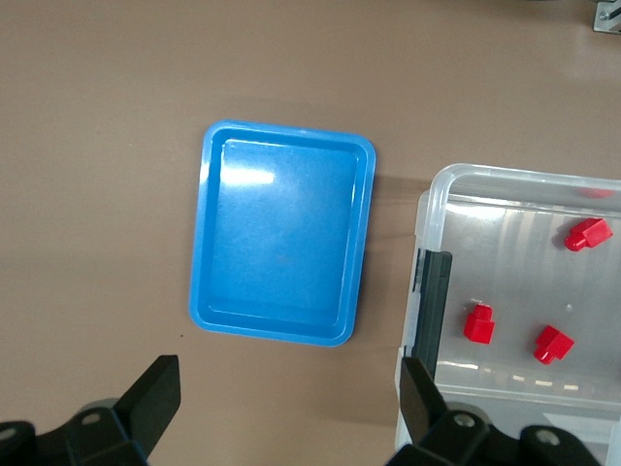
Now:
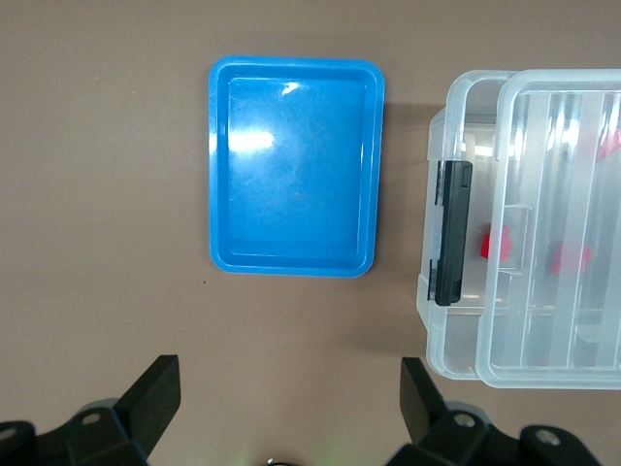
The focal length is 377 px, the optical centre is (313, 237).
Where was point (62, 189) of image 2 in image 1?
[50, 232]
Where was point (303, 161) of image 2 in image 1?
[290, 225]
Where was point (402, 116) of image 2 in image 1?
[392, 189]
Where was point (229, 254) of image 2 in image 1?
[208, 311]
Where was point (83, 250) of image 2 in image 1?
[63, 294]
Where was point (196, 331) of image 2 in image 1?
hidden
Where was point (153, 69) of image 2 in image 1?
[152, 125]
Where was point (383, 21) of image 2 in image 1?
[379, 98]
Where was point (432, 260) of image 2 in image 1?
[407, 345]
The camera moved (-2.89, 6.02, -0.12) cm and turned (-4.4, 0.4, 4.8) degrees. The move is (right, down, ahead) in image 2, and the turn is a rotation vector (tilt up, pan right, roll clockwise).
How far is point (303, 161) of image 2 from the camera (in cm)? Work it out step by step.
Match in image 1: (290, 225)
Lens distortion: small
Without the rotation = (290, 225) rotated by (4.4, -0.4, -4.8) degrees = (285, 198)
Parallax in y = 198 − 161 = 37 px
Pixels from centre = 198 − 237 = -39 px
Depth = (focal length × move down − pixels from centre × move ahead) ÷ parallax = (377 × 6.02 − (-39) × (-0.12)) ÷ 37 = (2269.54 − 4.68) ÷ 37 = 2264.86 ÷ 37 = 61.2 cm
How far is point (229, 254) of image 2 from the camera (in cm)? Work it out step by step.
Match in image 1: (208, 311)
Lens distortion: small
Without the rotation = (208, 311) rotated by (4.4, -0.4, -4.8) degrees = (212, 290)
Parallax in y = 290 − 254 = 36 px
Pixels from centre = 290 − 237 = 53 px
Depth = (focal length × move down − pixels from centre × move ahead) ÷ parallax = (377 × 6.02 − 53 × (-0.12)) ÷ 36 = (2269.54 − (-6.36)) ÷ 36 = 2275.9 ÷ 36 = 63.2 cm
